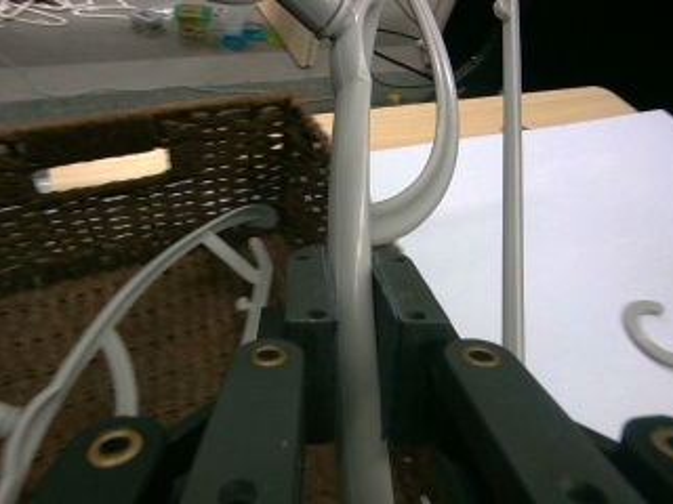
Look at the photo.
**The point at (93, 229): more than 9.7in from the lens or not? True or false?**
true

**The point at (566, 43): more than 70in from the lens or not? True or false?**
false

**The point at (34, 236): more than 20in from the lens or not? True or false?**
false

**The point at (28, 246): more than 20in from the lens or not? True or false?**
false

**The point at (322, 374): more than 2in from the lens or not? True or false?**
true

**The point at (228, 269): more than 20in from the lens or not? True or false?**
false

